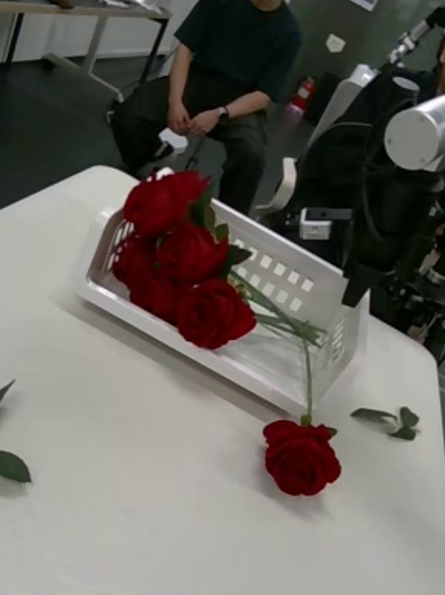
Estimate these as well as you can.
Which is farther out, the spot at 383,13 or the spot at 130,482? Format: JSON
Answer:
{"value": "spot at 383,13"}
Can you estimate how far the spot at 283,303 is from the spot at 383,336? (Unit: centimeters) Format: JSON
Answer:
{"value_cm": 23.2}
distance camera the spot at 383,336
(Unit: centimeters) Format: JSON
Answer:
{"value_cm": 108.3}
From the camera's point of view, is the spot at 404,6 or the spot at 283,303 farther away? Format: JSON
Answer:
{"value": "spot at 404,6"}
Does the camera see the spot at 325,371 at a greater distance than the spot at 315,11? Format: JSON
Answer:
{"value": false}
